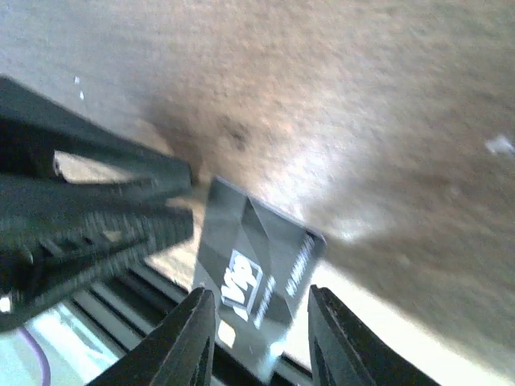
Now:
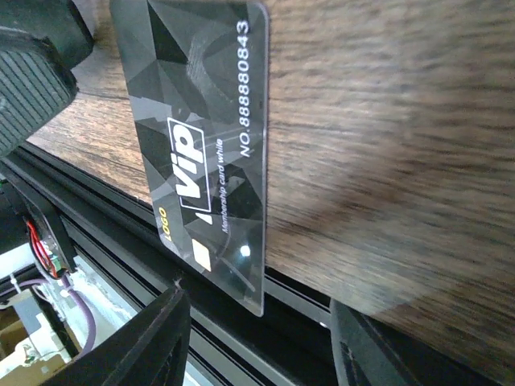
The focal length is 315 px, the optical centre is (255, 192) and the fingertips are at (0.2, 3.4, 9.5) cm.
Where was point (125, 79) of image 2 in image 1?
[205, 216]
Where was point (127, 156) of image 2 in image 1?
[179, 253]
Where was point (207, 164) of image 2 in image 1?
[258, 288]
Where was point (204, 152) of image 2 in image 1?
[259, 281]
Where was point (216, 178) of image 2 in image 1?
[261, 296]
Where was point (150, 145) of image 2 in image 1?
[208, 258]
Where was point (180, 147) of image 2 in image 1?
[238, 270]
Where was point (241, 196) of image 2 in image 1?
[278, 312]
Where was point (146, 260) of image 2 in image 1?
[146, 314]
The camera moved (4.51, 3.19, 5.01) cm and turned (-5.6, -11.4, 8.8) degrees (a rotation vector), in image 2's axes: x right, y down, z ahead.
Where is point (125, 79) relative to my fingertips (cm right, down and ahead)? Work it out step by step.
Match in image 1: (205, 216)
Lens distortion: small
With the camera's turn undone = (205, 216) rotated by (5.6, 11.4, -8.8) degrees = (270, 188)
Shift in x = 270 - 125 = 145 px
Pixels from centre = 270 - 255 = 15 px
Depth = (focal length × move right - pixels from centre × move ahead) / shift = (315 × 4.51 - 15 × 5.01) / 145 = (1420.65 - 75.15) / 145 = 1345.5 / 145 = 9.3 cm
Right of the camera = (x - centre x) × depth / focal length = (125 - 255) × 9.3 / 315 = -3.8 cm
Down from the camera = (y - centre y) × depth / focal length = (79 - 192) × 9.3 / 315 = -3.3 cm
From the fingertips = (right, down, depth) - fingertips = (-3.8, -3.3, 9.3) - (0.2, 3.4, 9.5) = (-4.0, -6.7, -0.2) cm
Between the fingers? no
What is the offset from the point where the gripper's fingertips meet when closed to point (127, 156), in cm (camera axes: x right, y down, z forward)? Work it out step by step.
Match in image 1: (179, 253)
Lens distortion: small
With the camera's turn undone = (179, 253) rotated by (5.6, 11.4, -8.8) degrees = (251, 226)
Shift in x = 251 - 127 = 124 px
Pixels from centre = 251 - 255 = -4 px
Depth = (focal length × move right - pixels from centre × move ahead) / shift = (315 × 4.51 - (-4) × 5.01) / 124 = (1420.65 - (-20.04)) / 124 = 1440.69 / 124 = 11.6 cm
Right of the camera = (x - centre x) × depth / focal length = (127 - 255) × 11.6 / 315 = -4.7 cm
Down from the camera = (y - centre y) × depth / focal length = (156 - 192) × 11.6 / 315 = -1.3 cm
From the fingertips = (right, down, depth) - fingertips = (-4.7, -1.3, 11.6) - (0.2, 3.4, 9.5) = (-4.9, -4.7, 2.1) cm
Between the fingers? no
